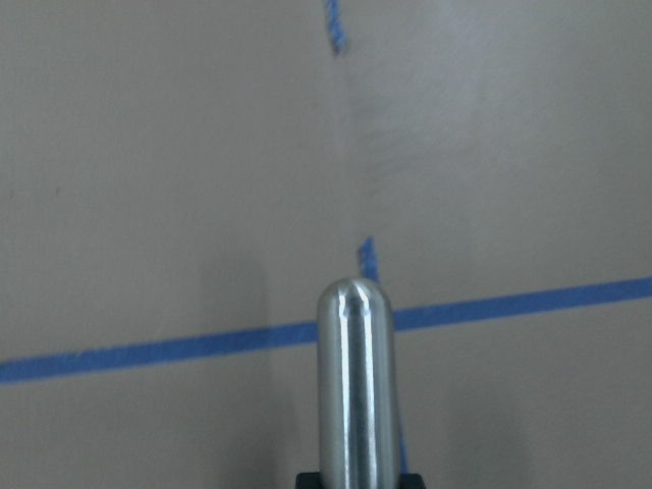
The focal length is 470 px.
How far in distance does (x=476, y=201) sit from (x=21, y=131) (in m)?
0.23

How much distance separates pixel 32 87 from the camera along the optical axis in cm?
24.1

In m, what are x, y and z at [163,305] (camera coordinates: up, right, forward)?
(-0.026, -0.074, 0.216)

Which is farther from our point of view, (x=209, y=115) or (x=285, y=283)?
(x=209, y=115)

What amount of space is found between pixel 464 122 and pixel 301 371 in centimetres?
15.4

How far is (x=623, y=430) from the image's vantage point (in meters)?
0.21

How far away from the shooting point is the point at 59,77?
9.58 inches

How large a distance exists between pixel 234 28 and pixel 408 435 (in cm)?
22.5

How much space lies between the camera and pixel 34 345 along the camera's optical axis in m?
0.21

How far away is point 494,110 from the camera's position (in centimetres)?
25.6

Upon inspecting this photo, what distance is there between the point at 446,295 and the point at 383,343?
92 millimetres

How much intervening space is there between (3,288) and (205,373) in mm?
99

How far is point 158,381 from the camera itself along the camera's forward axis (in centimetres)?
20.7

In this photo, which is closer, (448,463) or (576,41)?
(448,463)

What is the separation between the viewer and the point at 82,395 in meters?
0.20

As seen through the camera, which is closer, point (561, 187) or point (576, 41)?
point (561, 187)

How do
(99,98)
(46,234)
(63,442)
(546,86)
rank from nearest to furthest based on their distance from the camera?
(63,442) < (46,234) < (99,98) < (546,86)

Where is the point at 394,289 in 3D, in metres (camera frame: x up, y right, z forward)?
(-0.020, 0.032, 0.225)

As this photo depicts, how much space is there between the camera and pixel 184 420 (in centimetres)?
20.3

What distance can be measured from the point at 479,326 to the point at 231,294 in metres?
0.12

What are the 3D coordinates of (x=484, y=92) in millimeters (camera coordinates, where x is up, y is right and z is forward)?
(85, 86, 259)

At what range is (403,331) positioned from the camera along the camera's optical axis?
220 millimetres

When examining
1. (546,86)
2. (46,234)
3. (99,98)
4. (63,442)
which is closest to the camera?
(63,442)
